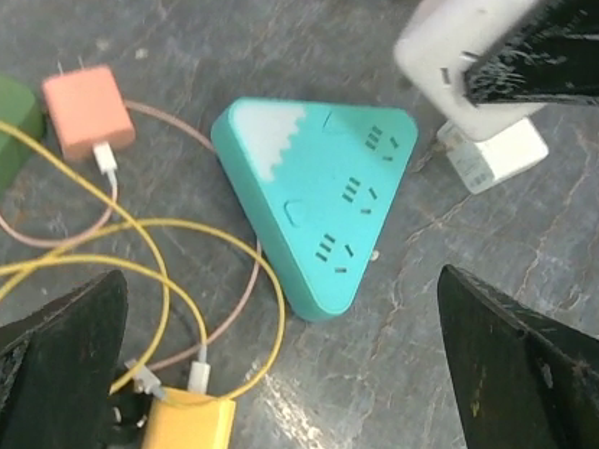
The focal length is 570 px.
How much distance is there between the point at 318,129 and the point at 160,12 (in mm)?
148

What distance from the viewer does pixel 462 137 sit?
39.5 cm

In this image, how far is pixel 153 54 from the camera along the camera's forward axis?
37.5 centimetres

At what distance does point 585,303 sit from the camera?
1.334 feet

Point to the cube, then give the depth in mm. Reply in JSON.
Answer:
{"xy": [475, 26], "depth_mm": 207}

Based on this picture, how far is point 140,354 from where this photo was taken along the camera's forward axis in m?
0.308

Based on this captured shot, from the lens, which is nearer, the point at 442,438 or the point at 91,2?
the point at 442,438

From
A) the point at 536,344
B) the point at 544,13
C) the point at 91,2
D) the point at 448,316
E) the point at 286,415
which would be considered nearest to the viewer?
the point at 536,344

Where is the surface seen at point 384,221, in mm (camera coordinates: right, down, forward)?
(57, -2, 382)

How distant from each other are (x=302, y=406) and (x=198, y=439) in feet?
0.230

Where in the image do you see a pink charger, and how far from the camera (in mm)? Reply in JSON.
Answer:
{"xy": [88, 111], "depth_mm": 318}

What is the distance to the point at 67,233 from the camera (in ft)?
1.046

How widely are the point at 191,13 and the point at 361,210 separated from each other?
0.188m

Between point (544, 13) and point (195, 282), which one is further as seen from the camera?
point (195, 282)

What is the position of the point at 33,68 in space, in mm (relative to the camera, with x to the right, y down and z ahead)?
(-166, -98, 347)

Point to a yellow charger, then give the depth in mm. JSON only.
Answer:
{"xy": [182, 439], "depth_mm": 274}

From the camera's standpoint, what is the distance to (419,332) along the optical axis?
0.361 metres

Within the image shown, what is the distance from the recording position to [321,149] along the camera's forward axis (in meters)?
0.339

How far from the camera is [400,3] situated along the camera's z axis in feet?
1.500

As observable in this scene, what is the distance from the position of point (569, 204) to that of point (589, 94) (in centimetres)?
26.1
